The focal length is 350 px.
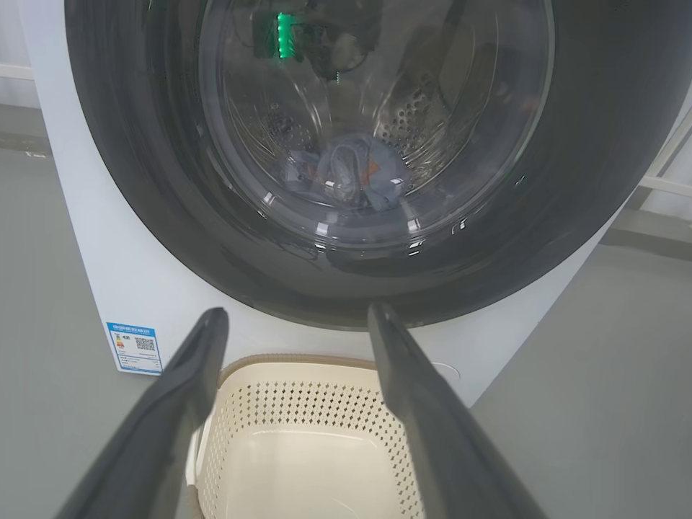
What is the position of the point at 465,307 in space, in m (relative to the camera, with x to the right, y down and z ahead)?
(0.126, 0.051, 0.391)

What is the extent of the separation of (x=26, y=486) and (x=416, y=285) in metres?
0.518

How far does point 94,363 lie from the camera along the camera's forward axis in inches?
20.33

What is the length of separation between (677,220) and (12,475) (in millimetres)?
1845

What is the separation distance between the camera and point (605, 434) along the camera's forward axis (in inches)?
24.73

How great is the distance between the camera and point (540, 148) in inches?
12.42

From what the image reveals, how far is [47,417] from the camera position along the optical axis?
0.440 meters

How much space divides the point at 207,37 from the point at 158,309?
0.317m

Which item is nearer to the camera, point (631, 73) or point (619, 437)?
point (631, 73)

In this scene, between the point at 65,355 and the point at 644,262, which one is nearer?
the point at 65,355

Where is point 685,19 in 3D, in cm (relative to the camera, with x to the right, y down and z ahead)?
(23.1, -16.4, 24.2)

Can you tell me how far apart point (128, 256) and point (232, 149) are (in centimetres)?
17.5

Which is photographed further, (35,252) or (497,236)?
(35,252)

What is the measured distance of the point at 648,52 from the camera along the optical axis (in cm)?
25.8

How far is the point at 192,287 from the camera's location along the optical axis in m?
0.409

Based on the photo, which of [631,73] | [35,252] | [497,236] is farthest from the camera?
[35,252]

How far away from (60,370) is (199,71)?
1.649 feet

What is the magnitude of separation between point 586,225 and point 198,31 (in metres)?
0.375

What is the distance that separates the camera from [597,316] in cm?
89.7

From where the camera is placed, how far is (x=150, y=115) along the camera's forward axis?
0.910 ft

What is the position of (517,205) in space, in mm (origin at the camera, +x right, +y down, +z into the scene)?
(157, -50, 341)

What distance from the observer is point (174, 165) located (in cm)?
30.5

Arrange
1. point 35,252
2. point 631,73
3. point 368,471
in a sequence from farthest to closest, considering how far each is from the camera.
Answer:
point 35,252 > point 368,471 > point 631,73
